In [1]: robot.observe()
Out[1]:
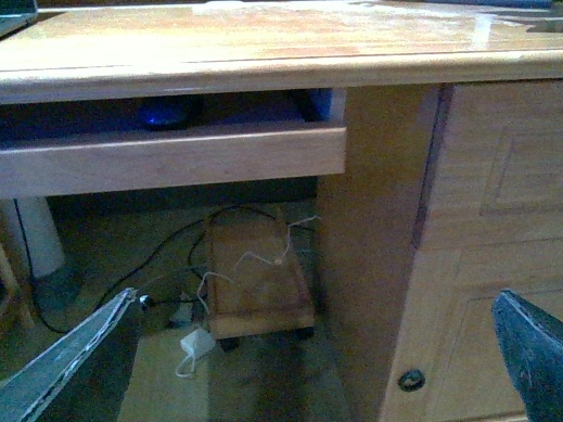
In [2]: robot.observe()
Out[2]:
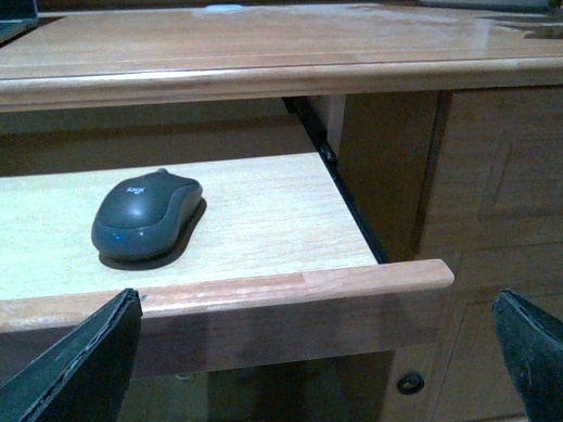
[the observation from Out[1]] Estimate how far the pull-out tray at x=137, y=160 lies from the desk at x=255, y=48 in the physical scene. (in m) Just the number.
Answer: 0.152
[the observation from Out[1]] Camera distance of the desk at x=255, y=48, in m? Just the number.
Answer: 0.404
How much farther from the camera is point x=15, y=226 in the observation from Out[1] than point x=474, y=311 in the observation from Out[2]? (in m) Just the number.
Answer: 0.520
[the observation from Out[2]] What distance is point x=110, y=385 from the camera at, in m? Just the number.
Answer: 0.085
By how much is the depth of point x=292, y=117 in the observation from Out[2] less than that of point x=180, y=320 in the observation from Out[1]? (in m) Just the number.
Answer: 0.730
